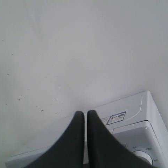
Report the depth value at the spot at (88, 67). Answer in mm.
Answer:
About 689mm
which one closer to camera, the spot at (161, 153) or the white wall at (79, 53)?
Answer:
The spot at (161, 153)
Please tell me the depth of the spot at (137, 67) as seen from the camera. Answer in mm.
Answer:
About 627mm
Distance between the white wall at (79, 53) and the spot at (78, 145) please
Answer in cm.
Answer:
About 62.9cm
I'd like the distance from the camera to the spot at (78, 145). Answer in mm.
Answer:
About 76mm
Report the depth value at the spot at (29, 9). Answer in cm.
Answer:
About 71.5cm
